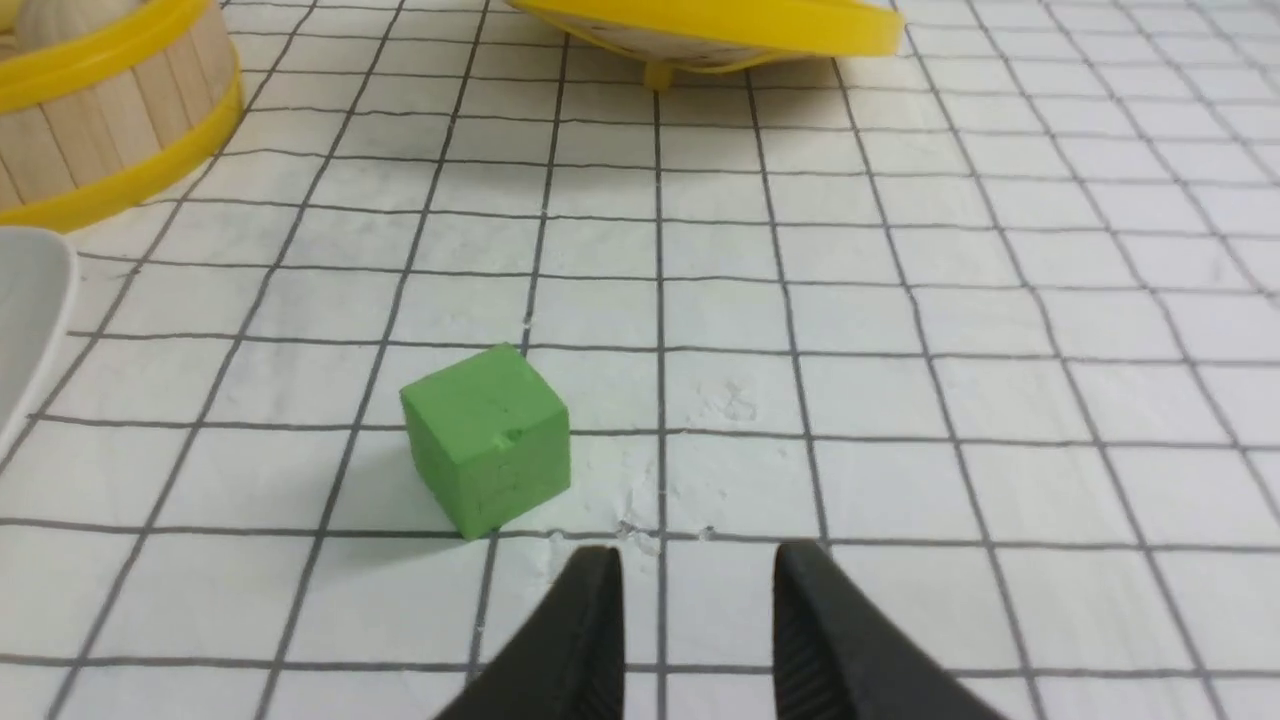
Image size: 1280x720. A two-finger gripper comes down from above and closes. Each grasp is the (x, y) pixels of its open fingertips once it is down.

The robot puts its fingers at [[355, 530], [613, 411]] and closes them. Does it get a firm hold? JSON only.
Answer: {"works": true}

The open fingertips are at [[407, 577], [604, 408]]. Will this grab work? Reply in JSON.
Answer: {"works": true}

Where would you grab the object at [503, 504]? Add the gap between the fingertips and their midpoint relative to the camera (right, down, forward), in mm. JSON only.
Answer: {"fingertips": [[400, 509], [575, 424]], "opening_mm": 58, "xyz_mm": [-50, 26, 271]}

